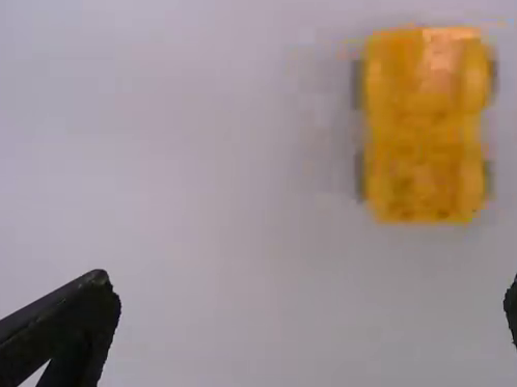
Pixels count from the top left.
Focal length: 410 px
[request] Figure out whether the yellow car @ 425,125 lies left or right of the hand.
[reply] To line up with the yellow car @ 425,125, the gripper must shift right.
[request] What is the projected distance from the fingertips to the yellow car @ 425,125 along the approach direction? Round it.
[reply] The gripper's remaining advance to be level with the yellow car @ 425,125 is 4 in.
